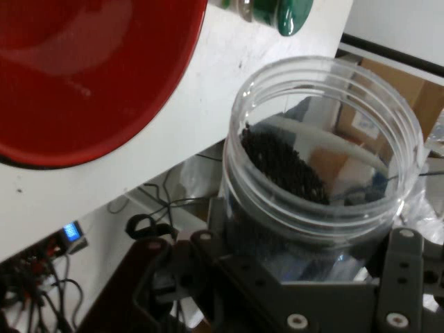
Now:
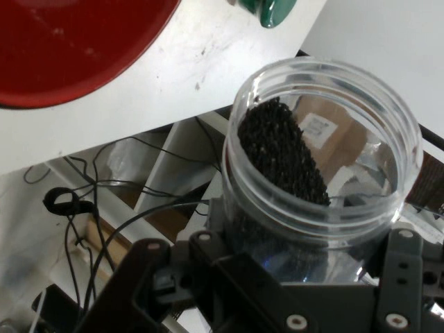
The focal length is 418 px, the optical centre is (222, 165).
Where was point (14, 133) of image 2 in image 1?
[80, 181]
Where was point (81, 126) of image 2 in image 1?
[139, 161]
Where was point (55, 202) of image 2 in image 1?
[136, 229]
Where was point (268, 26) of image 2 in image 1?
[289, 34]
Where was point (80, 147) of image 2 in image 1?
[142, 180]
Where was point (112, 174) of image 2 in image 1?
[186, 191]
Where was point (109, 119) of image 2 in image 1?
[163, 149]
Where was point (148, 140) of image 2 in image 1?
[213, 155]
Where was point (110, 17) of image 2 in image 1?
[140, 63]
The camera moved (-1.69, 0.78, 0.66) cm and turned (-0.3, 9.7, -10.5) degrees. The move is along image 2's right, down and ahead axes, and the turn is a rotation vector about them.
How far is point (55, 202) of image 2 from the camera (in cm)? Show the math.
In image 1: (136, 229)
Lens distortion: small
Corrected for the turn = (136, 229) rotated by (0.3, -9.7, 10.5) degrees = (48, 206)
Shift in x = 48 - 55 = -7 px, too small to triangulate
Estimated depth ≈ 67.2 cm
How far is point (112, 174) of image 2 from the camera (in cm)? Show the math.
In image 1: (186, 191)
Lens distortion: small
Corrected for the turn = (186, 191) rotated by (0.3, -9.7, 10.5) degrees = (109, 176)
Shift in x = 109 - 112 = -3 px, too small to triangulate
Estimated depth ≈ 157.1 cm
